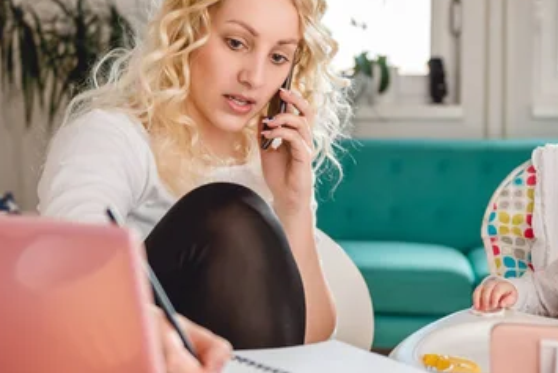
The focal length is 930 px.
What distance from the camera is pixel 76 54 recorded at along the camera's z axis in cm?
338

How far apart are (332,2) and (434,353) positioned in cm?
276

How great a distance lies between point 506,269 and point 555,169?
0.70 ft

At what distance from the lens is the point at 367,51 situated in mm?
3786

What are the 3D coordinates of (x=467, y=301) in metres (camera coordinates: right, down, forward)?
(0.58, 0.35, 2.82)

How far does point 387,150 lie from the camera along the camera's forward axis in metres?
3.40

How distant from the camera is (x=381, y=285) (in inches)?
112

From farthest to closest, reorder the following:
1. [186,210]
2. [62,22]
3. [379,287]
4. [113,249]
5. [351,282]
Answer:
[62,22] > [379,287] > [351,282] > [186,210] > [113,249]

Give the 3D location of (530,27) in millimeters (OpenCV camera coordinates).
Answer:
(1003, -634, 3662)

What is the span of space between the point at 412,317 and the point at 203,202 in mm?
1809

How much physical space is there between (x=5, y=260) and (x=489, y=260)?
1.25 meters

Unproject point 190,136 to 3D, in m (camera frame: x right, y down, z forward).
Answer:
(-0.15, -0.09, 1.59)

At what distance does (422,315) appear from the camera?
9.50 feet

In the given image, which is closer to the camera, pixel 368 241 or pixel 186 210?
pixel 186 210

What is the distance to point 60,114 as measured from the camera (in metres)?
3.68

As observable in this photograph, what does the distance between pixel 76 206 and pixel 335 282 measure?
581 millimetres

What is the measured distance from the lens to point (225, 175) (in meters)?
1.64

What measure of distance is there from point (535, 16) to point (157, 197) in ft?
8.27

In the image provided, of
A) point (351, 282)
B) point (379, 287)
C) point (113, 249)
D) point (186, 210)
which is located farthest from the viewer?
point (379, 287)

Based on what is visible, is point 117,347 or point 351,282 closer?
point 117,347

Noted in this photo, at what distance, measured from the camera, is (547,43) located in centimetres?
370

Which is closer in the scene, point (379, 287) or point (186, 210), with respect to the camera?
point (186, 210)

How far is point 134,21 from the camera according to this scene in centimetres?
371
